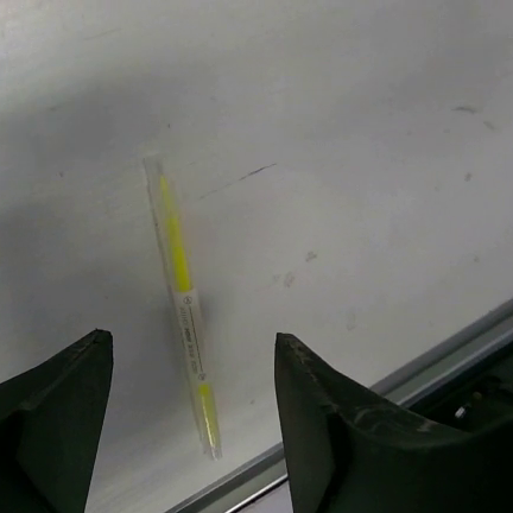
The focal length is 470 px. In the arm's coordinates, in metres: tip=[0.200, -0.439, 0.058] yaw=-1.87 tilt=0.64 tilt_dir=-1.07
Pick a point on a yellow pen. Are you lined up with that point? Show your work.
Yellow pen: pixel (163, 198)
Where the gripper would land if lowered straight down: (144, 289)
Offset right in the image ~ 0.009 m
Offset up in the image ~ 0.036 m
Image right, in the arm's axes = (cos(yaw), sin(yaw)) = (cos(-1.87), sin(-1.87)) = (-0.295, -0.956)
Image up, in the arm's axes = (-sin(yaw), cos(yaw)) = (0.956, -0.295)
Move = offset right * image right + offset up * image up = 0.009 * (-0.295, -0.956) + 0.036 * (0.956, -0.295) = (0.032, -0.019) m
Goal = tip + move = (0.200, -0.439) + (0.032, -0.019) = (0.232, -0.458) m
Length of the move = sqrt(0.032**2 + (-0.019)**2) = 0.037 m
Lined up (within 0.02 m)? 0.037 >= 0.02, so no
